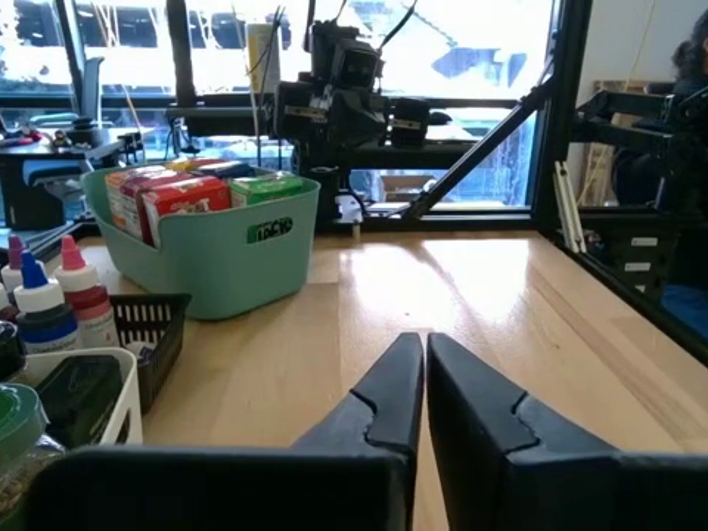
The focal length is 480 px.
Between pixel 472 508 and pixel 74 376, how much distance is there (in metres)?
0.26

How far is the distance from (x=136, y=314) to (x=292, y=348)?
14.1cm

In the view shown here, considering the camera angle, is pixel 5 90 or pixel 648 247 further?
pixel 5 90

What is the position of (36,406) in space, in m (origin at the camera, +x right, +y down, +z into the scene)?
(-0.132, 0.059, 0.202)

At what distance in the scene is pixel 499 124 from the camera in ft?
2.43

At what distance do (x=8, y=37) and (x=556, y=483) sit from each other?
11.446 ft

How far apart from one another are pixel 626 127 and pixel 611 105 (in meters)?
0.04

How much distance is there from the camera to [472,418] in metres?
0.07

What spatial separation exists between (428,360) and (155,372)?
327 mm

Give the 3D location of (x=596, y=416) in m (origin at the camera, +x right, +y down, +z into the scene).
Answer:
(0.184, 0.115, 0.351)

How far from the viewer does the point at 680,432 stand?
334 millimetres

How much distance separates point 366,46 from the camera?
22.12 inches

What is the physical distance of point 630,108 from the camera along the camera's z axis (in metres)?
0.72

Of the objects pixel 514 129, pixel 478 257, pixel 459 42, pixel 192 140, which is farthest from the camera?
pixel 459 42

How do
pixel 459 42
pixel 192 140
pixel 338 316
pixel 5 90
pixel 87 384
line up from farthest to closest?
pixel 5 90 → pixel 459 42 → pixel 192 140 → pixel 338 316 → pixel 87 384

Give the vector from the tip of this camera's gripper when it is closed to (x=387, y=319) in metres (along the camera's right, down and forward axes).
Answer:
(0.019, 0.035, 0.382)

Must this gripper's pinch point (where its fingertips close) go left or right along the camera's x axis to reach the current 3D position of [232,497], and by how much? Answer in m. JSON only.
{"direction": "left", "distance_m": 0.024}

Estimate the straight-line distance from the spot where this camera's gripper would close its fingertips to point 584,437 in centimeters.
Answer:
5.1

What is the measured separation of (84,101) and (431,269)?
264.9 centimetres

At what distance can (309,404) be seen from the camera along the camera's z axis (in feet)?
1.21

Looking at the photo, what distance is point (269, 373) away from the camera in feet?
1.33

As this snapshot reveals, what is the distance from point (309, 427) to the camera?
0.34 meters

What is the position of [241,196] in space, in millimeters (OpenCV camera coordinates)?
(-117, -71, 503)

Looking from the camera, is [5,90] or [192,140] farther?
[5,90]

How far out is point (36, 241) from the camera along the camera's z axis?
2.175 feet

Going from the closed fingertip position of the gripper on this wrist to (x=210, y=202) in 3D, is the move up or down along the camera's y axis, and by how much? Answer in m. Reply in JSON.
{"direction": "up", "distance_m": 0.085}

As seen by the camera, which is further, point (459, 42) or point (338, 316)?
point (459, 42)
